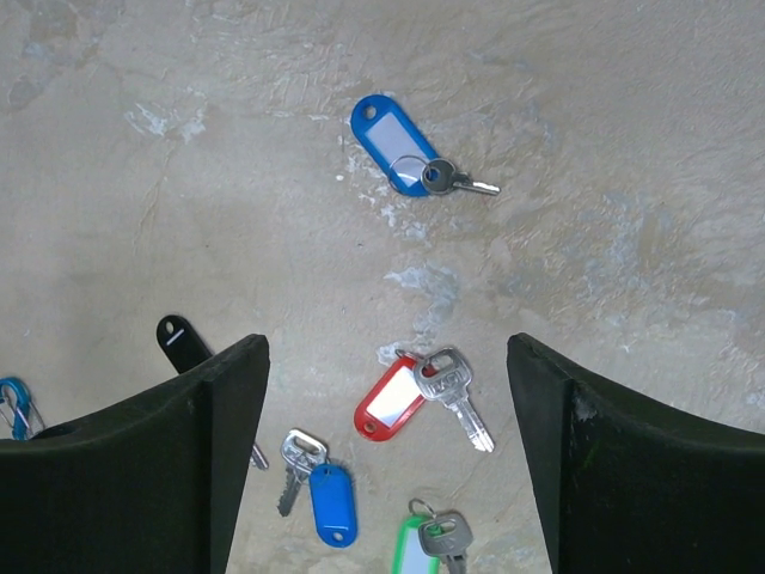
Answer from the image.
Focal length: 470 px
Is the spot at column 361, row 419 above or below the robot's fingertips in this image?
below
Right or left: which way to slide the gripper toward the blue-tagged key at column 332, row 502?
left
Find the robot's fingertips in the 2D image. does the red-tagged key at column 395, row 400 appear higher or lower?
lower
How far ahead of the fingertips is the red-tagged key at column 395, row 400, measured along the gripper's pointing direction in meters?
0.018 metres
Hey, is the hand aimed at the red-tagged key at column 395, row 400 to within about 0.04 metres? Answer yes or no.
no
